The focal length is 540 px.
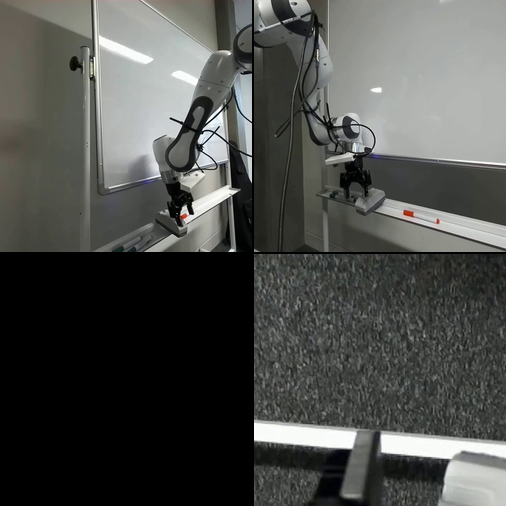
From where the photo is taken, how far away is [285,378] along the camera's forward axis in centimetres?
97.8

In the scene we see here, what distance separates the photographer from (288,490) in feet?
3.330

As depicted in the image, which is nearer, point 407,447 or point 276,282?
point 407,447

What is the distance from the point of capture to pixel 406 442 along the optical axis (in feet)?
2.372

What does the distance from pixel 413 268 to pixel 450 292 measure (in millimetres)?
70

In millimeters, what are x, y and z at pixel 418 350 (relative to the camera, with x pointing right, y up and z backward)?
(64, 48, -904)

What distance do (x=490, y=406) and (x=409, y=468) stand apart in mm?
183

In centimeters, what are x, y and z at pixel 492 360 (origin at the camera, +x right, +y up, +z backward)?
(18.2, 3.1, -87.2)

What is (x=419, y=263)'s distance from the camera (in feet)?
2.897

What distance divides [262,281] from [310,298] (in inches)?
3.56

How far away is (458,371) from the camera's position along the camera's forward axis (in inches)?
35.06

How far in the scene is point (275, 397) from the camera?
0.989 m

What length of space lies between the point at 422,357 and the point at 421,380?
0.039 m

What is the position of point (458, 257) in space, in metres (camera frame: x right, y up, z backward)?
(0.124, 0.190, -0.865)

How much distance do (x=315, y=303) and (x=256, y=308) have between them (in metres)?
0.111

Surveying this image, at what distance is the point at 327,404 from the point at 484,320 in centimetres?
30.7

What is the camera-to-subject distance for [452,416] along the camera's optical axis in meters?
0.905

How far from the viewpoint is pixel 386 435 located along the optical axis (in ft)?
2.407

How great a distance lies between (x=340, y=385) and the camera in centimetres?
95.1

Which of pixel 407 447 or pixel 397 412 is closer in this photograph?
pixel 407 447
